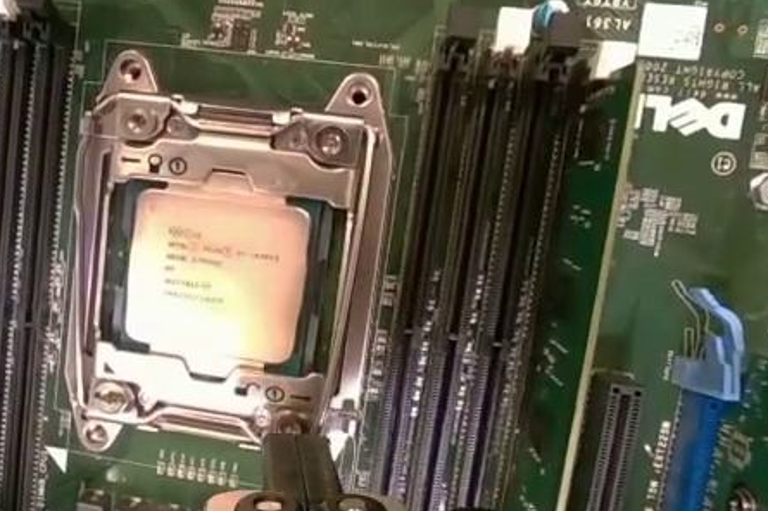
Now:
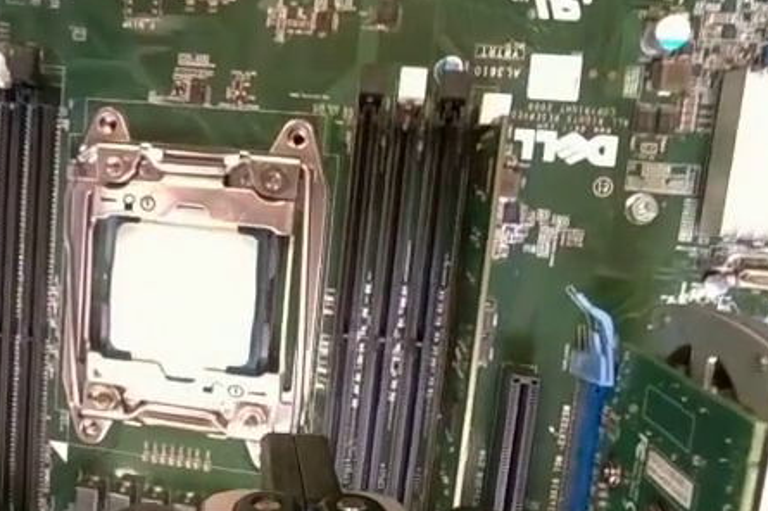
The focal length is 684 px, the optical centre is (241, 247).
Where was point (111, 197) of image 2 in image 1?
[133, 157]
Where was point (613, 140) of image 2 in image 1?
[739, 108]
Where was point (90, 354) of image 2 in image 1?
[100, 345]
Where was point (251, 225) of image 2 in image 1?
[302, 195]
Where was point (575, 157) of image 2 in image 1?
[692, 128]
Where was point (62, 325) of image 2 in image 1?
[67, 309]
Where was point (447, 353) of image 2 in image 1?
[531, 355]
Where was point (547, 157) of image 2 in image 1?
[658, 127]
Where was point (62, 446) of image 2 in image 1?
[61, 453]
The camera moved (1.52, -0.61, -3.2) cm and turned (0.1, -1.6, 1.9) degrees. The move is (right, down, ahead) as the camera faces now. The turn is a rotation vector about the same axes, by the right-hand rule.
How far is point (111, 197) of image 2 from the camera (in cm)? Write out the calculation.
Match in image 1: (133, 157)
Lens distortion: small
Without the rotation = (133, 157) rotated by (-0.1, 1.6, -1.9) degrees = (150, 162)
Shift in x = 150 − 111 = 39 px
Pixels from centre = 150 − 241 = -91 px
Depth = (focal length × move right − pixels from centre × move ahead) ÷ shift = (684 × 1.52 − (-91) × (-3.2)) ÷ 39 = (1039.68 − 291.2) ÷ 39 = 748.48 ÷ 39 = 19.2 cm
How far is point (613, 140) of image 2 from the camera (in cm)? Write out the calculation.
Match in image 1: (739, 108)
Lens distortion: small
Without the rotation = (739, 108) rotated by (-0.1, 1.6, -1.9) degrees = (764, 89)
Shift in x = 764 − 613 = 151 px
Pixels from centre = 764 − 241 = 523 px
Depth = (focal length × move right − pixels from centre × move ahead) ÷ shift = (684 × 1.52 − 523 × (-3.2)) ÷ 151 = (1039.68 − (-1673.6)) ÷ 151 = 2713.28 ÷ 151 = 18.0 cm
